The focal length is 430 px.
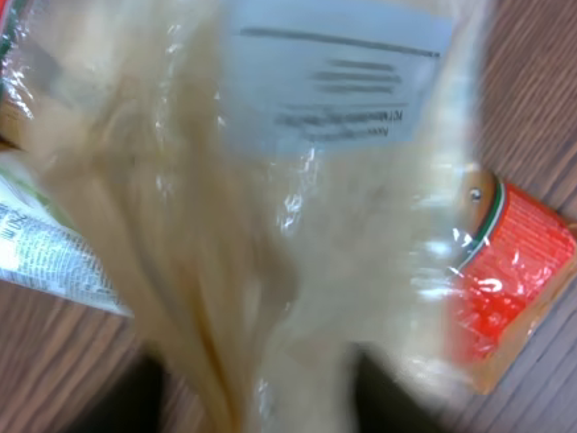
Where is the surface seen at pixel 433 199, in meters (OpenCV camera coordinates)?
(0.062, -0.007, 0.190)

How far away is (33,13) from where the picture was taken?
13.1cm

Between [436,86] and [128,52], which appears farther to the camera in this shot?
[436,86]

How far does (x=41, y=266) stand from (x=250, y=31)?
0.11 m

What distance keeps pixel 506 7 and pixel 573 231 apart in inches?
4.04

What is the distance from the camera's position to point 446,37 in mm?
183

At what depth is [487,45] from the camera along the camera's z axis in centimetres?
19.1

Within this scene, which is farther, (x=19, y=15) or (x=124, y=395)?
(x=19, y=15)

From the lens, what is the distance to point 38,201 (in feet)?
0.47

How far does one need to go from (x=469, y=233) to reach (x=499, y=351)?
0.223 ft

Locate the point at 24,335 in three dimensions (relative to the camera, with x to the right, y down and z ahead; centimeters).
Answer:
(-12.8, 5.8, 19.9)

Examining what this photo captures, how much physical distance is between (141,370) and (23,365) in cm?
17.1

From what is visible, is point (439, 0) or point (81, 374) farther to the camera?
point (81, 374)

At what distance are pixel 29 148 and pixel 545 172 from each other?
0.735ft

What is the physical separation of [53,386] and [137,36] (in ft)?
0.57

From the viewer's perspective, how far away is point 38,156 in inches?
5.85

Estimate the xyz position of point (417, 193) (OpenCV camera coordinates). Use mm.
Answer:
(56, -10, 190)

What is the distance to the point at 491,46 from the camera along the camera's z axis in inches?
7.53

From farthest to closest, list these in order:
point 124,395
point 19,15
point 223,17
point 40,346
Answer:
point 40,346
point 223,17
point 19,15
point 124,395

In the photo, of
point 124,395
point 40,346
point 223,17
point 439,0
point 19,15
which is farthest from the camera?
point 40,346

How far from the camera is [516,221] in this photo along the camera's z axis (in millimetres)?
187

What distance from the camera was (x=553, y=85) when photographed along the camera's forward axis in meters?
0.20

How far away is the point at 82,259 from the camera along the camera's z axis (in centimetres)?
14.7
